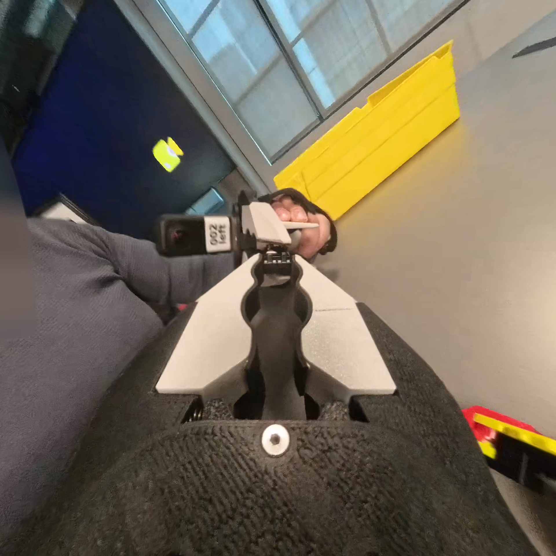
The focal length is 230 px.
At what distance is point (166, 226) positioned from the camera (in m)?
0.236

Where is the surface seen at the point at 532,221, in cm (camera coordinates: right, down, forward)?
(18.0, -4.0, 16.5)

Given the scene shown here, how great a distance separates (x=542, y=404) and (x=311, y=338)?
0.110 meters

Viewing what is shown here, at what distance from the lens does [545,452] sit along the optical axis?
0.076 m

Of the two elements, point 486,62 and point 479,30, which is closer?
point 486,62

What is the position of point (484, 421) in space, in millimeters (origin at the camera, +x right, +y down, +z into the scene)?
(81, 56, 91)

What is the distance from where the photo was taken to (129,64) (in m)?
1.189

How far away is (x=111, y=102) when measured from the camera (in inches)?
50.32

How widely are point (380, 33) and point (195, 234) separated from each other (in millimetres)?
3005

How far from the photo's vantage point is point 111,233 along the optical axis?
0.385m

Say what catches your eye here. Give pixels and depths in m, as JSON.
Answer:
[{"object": "grey table", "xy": [451, 270], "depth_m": 0.179}]

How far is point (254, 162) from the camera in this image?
275.8 centimetres

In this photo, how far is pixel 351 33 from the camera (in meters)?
2.121

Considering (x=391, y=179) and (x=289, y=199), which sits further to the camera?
(x=391, y=179)

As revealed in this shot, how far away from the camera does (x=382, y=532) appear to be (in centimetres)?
3.9

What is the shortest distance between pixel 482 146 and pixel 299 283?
327mm

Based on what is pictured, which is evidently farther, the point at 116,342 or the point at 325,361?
the point at 116,342

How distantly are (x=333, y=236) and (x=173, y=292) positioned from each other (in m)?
0.308
